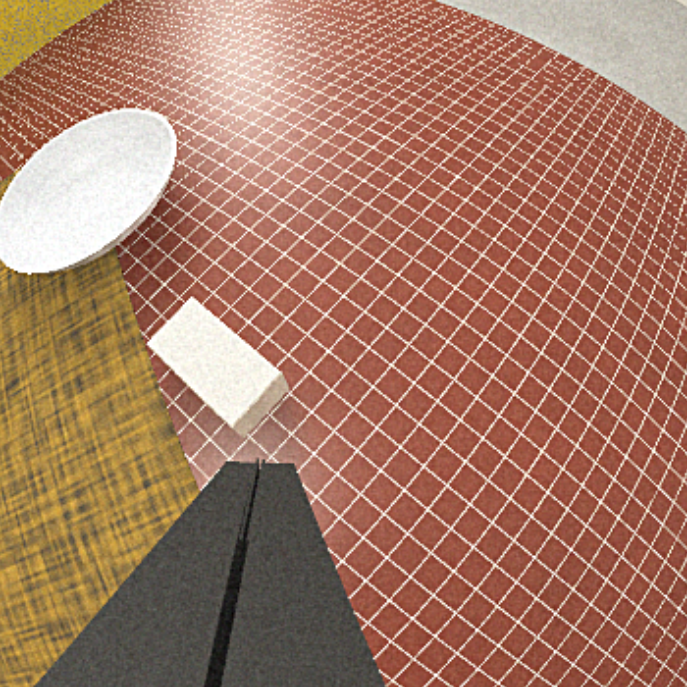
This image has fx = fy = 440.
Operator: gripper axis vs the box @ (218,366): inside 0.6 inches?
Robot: Nope
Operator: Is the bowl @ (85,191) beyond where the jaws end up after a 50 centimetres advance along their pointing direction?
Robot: Nope
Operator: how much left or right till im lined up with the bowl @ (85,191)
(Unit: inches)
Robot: Left by 6.1 inches
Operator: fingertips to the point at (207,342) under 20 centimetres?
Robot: Yep
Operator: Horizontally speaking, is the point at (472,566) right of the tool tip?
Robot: Yep
